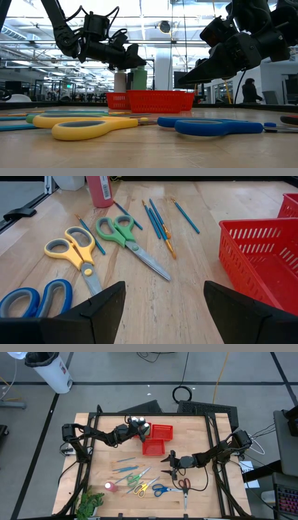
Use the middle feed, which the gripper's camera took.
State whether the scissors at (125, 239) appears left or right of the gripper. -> left
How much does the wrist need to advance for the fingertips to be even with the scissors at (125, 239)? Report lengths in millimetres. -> 161 millimetres
